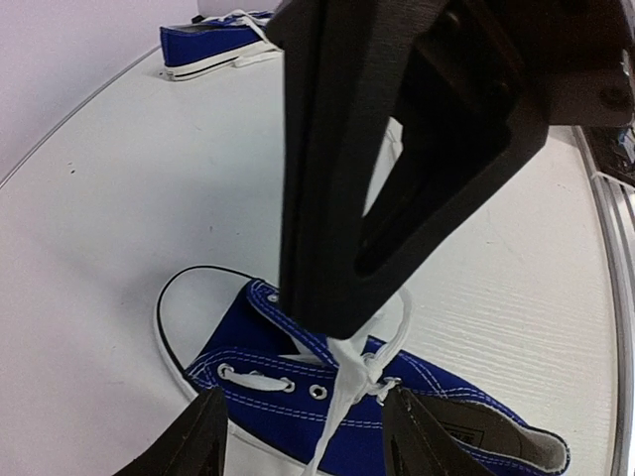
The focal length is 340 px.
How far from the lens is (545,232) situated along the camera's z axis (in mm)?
273

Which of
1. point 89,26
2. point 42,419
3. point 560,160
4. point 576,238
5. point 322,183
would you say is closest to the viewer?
point 322,183

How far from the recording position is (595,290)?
234mm

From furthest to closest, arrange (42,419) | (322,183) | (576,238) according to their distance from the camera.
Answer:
1. (576,238)
2. (42,419)
3. (322,183)

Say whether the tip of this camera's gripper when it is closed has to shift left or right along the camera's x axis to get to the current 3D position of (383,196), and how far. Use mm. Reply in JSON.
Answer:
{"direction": "right", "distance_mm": 20}

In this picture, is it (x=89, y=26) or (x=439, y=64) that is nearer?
(x=439, y=64)

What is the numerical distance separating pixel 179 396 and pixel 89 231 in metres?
0.18

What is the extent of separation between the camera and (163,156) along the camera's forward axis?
33.0 cm

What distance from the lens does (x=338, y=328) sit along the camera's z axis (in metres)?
0.07

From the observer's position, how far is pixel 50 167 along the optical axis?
33.2 cm

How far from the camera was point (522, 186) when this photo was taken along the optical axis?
30.8 cm

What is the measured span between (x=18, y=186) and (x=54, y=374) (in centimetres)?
26.8

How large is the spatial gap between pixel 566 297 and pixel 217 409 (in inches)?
11.39

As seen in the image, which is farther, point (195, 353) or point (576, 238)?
point (576, 238)

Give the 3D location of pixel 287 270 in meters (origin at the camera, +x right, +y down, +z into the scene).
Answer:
(-0.005, 0.008, 0.070)

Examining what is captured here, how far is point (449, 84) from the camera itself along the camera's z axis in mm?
64

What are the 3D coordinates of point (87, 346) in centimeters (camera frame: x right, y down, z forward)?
(-16.7, 8.7, 20.8)

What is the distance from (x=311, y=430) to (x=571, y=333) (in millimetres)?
224

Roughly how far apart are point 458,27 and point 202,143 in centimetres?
32.3

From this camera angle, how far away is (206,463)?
2.97 inches

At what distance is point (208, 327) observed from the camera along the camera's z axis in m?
0.18

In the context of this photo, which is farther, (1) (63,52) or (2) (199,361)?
(1) (63,52)

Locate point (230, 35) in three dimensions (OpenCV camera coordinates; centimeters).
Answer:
(-11.3, -28.3, 42.2)

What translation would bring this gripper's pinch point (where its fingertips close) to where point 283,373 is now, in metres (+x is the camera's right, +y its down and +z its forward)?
(-0.014, 0.022, 0.071)

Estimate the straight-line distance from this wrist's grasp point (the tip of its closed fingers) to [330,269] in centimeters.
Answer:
5.3

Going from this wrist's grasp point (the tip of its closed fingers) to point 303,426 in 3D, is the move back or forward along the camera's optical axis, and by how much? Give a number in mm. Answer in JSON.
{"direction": "forward", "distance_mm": 64}

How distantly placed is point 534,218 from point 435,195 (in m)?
0.28
